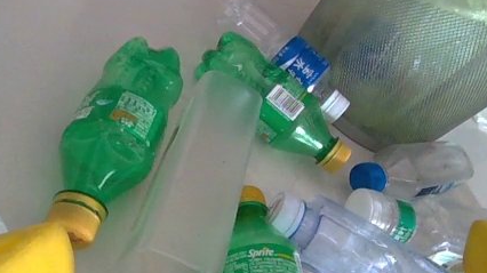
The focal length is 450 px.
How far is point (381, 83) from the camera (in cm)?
45.0
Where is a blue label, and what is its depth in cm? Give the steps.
Location: (298, 58)
Opposite edges: (284, 47), (319, 78)
Size in the image = √((319 - 284)² + (78 - 47)²) = 47 px
Physical size ≈ 4.6 cm
Distance from the camera = focal length · physical size / size in the image = 450 · 4.6 / 47 = 44.0 cm
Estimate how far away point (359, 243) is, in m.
0.337
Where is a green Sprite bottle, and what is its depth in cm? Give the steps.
Location: (290, 125)
Opposite edges: (216, 49), (340, 167)
Size in the image = √((340 - 216)² + (167 - 49)²) = 171 px
Physical size ≈ 15.3 cm
Distance from the camera = focal length · physical size / size in the image = 450 · 15.3 / 171 = 40.3 cm
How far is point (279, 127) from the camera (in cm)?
39.0
